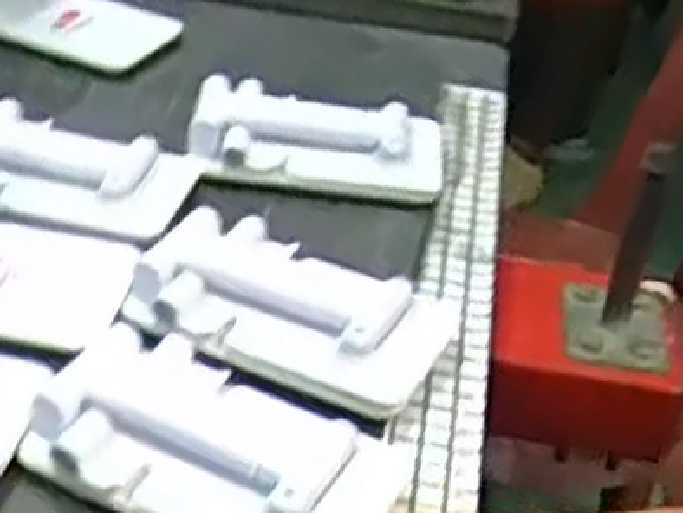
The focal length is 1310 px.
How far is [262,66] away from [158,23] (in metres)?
0.069

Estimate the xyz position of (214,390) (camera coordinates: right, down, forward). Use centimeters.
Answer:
(-4.1, 4.3, 41.6)

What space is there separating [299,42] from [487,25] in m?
0.134

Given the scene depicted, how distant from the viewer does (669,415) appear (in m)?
0.522

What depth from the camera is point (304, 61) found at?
2.353ft

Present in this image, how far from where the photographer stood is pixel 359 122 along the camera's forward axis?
22.85 inches

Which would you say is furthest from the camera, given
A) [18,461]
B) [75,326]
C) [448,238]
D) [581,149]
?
[581,149]

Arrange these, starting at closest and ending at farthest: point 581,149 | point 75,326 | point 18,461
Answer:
1. point 18,461
2. point 75,326
3. point 581,149

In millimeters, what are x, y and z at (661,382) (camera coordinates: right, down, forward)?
(123, 49, 512)

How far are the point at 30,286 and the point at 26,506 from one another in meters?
0.100

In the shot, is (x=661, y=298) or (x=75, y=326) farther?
(x=661, y=298)

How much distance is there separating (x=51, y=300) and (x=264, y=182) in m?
0.129

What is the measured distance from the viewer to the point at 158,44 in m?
0.665

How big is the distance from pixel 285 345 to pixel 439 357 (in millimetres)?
57

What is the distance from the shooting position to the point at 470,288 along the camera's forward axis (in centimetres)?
51.5

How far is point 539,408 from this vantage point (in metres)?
0.522

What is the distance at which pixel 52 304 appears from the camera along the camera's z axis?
17.91 inches

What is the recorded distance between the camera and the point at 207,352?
44.7 cm

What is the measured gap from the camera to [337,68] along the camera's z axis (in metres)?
0.715

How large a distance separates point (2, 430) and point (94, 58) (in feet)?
1.002

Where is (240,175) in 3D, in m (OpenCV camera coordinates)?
(-0.043, -0.034, 0.550)

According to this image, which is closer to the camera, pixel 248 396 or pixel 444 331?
pixel 248 396

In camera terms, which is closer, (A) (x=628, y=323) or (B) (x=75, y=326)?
(B) (x=75, y=326)
